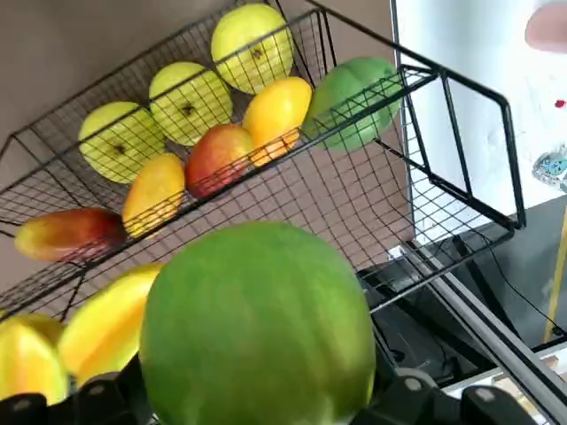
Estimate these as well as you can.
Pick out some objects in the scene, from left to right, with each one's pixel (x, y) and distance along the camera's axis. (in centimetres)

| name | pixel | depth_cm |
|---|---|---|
| red mango | [73, 234] | 36.6 |
| yellow mango | [102, 336] | 22.5 |
| green apple | [118, 138] | 44.8 |
| yellow mango | [155, 196] | 37.0 |
| green apple | [188, 99] | 43.9 |
| red mango | [218, 158] | 35.9 |
| green apple | [270, 59] | 43.5 |
| yellow mango | [273, 118] | 35.8 |
| black wire basket | [361, 180] | 64.5 |

